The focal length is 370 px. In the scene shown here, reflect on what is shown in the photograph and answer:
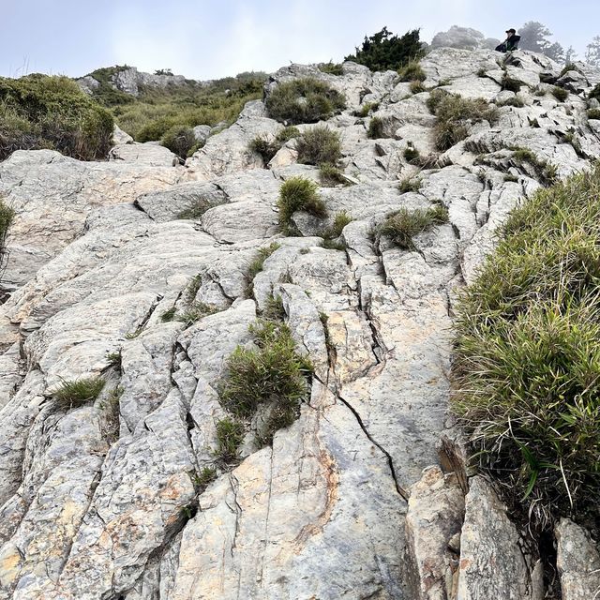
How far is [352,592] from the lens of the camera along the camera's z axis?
3.60 m

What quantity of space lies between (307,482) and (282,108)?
18943 mm

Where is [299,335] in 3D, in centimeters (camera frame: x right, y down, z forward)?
(-1, 57, 603)

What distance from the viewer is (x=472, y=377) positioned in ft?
12.8

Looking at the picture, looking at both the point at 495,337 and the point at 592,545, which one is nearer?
the point at 592,545

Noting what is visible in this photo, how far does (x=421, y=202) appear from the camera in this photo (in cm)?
984

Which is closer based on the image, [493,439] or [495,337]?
[493,439]

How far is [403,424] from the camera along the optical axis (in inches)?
193

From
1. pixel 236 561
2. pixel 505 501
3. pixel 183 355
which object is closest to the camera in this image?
pixel 505 501

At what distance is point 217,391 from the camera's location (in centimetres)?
552

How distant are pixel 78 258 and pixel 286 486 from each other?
29.9ft

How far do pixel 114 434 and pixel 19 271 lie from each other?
8.08m

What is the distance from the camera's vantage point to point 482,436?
3277mm

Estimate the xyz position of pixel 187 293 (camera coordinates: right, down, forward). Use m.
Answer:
(-2.42, -0.13, 8.05)

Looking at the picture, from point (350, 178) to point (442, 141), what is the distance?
5.50 meters

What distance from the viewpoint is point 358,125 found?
58.5ft

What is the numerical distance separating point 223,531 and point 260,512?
1.43 ft

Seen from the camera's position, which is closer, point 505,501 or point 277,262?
point 505,501

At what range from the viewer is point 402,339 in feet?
19.9

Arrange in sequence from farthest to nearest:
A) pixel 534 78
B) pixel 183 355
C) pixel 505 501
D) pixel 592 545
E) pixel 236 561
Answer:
1. pixel 534 78
2. pixel 183 355
3. pixel 236 561
4. pixel 505 501
5. pixel 592 545

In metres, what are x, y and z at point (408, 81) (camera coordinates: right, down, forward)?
(6.49, -13.13, 22.41)

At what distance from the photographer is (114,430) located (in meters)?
5.39

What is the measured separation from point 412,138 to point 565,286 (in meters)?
13.6
